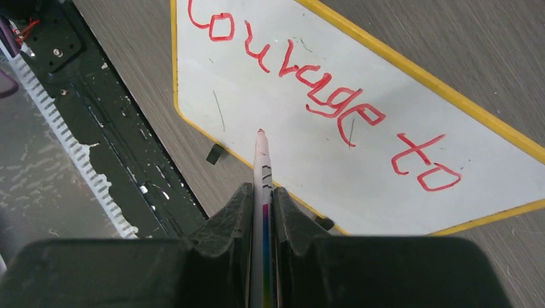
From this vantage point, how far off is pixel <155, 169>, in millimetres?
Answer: 385 mm.
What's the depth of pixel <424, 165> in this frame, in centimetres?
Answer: 20.9 cm.
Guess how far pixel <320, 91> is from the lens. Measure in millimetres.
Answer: 211 mm.
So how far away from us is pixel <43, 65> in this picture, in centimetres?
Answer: 38.7 cm.
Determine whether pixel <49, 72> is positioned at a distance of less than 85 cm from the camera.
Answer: Yes.
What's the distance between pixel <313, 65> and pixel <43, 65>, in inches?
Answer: 15.9 in.
